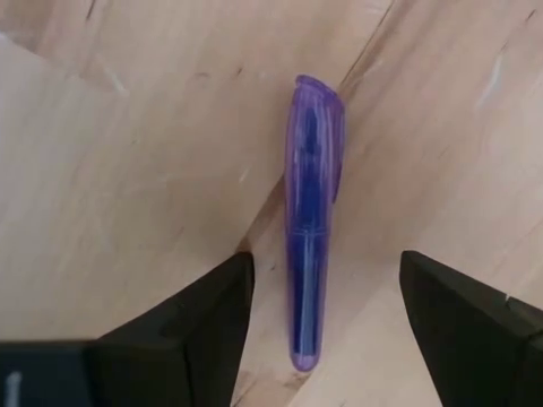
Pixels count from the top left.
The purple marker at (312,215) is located 2.5 cm from the end effector's fingertips.
